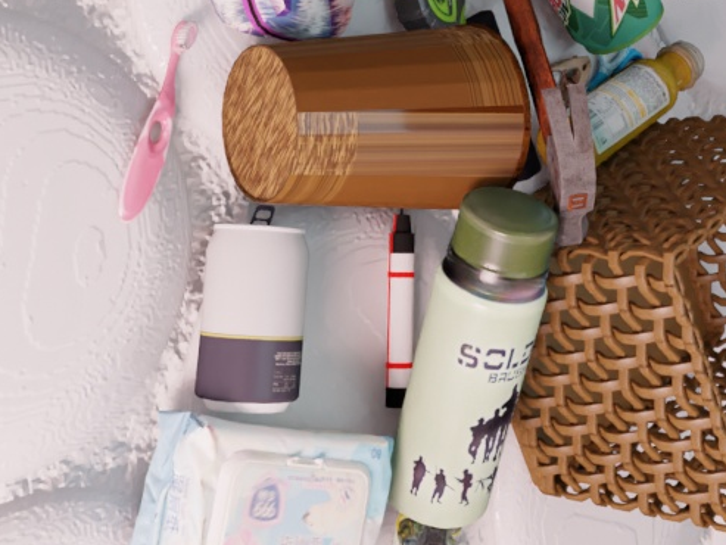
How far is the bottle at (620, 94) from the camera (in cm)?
111.0
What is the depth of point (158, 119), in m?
0.834
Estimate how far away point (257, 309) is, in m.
0.822
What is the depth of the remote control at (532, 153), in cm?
105.2
